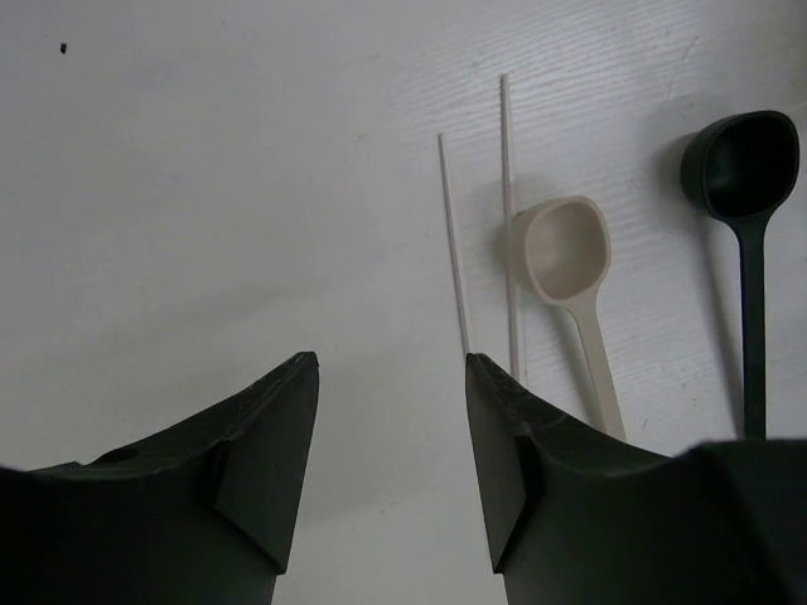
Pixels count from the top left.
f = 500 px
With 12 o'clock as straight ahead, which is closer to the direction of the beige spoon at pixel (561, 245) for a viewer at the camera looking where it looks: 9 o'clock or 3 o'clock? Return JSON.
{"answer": "3 o'clock"}

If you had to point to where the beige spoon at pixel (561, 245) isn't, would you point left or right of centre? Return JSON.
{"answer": "left"}

